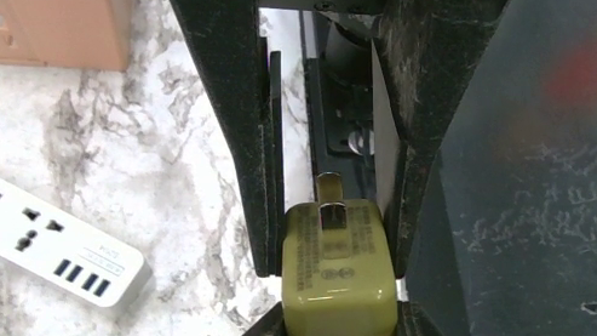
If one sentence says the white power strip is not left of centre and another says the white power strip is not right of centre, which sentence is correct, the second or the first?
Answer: the second
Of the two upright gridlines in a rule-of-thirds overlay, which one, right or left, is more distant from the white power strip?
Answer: right
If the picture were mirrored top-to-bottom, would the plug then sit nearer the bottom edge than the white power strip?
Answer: no
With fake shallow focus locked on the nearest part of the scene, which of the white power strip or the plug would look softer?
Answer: the white power strip
